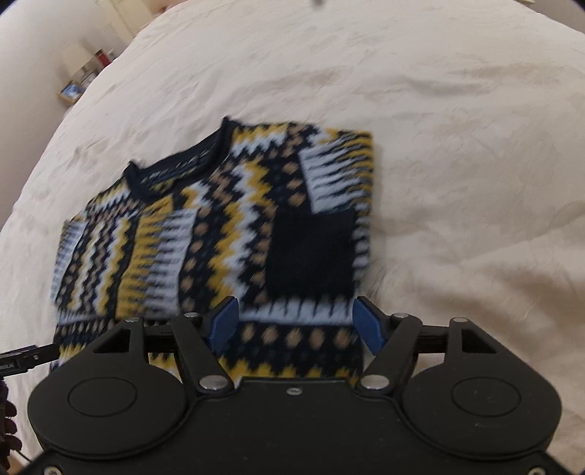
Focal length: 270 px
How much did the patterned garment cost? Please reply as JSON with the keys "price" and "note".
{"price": null, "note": "The photo can't show what it cost."}

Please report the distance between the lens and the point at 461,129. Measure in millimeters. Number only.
197

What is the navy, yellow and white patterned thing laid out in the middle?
A piece of clothing.

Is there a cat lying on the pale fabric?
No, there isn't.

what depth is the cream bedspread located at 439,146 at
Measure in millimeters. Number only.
204

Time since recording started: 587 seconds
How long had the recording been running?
587 seconds

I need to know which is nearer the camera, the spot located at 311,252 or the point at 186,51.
spot located at 311,252

